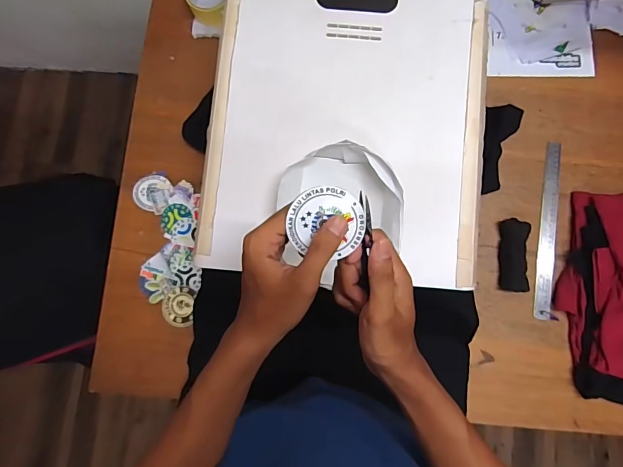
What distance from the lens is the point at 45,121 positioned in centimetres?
168.8

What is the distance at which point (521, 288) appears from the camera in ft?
2.23

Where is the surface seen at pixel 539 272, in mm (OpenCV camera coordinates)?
(412, 69, 697)

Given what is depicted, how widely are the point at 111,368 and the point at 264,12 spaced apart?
0.64 m

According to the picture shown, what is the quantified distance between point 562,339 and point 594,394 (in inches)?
3.78

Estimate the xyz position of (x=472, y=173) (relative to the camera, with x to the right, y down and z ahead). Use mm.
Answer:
(233, -88, 552)

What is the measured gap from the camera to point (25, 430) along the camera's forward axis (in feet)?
5.12

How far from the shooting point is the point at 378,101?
573 millimetres

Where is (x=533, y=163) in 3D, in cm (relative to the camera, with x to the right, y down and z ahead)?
(41.5, -13.2, 70.5)

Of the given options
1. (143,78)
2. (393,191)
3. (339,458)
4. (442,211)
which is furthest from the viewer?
(143,78)

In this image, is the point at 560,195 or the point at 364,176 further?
the point at 560,195

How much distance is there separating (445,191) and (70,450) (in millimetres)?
1635

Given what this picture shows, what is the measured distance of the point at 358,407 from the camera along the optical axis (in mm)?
495

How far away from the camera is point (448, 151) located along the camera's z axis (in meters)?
0.55

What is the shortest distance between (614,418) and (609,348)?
0.453 feet

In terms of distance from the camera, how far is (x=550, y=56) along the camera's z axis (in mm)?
716

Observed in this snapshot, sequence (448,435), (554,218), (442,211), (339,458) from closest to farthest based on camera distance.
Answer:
(448,435) → (339,458) → (442,211) → (554,218)

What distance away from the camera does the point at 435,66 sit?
55.7cm

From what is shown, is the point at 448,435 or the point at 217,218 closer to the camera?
the point at 448,435

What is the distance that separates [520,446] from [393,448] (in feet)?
4.38

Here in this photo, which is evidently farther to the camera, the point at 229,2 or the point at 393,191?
the point at 229,2

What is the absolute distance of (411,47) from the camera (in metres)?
0.56

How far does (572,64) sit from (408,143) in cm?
43.3
